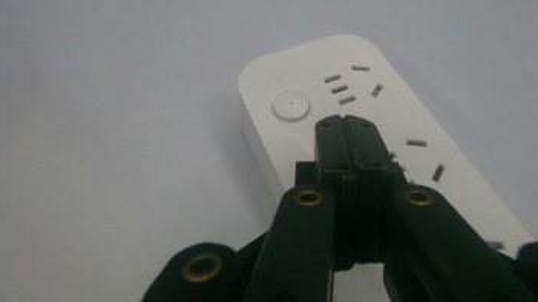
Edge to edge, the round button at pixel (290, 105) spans 1.4cm.
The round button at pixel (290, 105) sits 13.2cm from the camera.
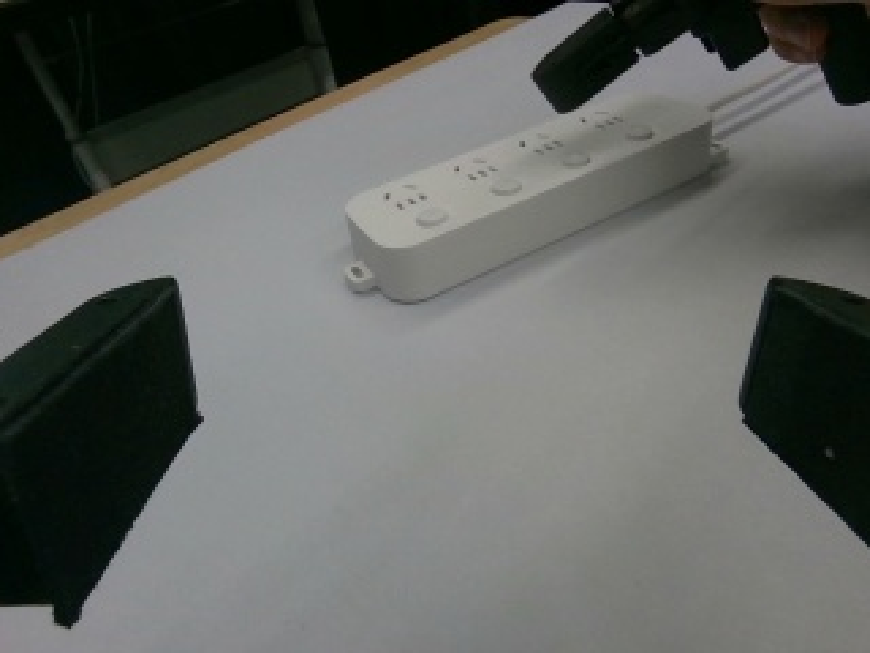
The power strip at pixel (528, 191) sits 28.7cm from the camera.
